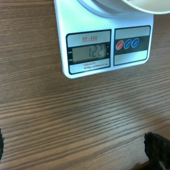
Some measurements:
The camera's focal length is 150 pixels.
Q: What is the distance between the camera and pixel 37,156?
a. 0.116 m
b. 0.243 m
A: b.
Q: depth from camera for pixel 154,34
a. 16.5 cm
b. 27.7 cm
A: b.
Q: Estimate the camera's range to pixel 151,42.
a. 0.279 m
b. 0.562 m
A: a.
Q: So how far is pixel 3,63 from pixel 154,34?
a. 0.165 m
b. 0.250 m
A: b.
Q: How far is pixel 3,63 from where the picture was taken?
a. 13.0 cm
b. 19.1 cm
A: b.
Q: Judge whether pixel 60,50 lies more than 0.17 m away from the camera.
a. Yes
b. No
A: a.
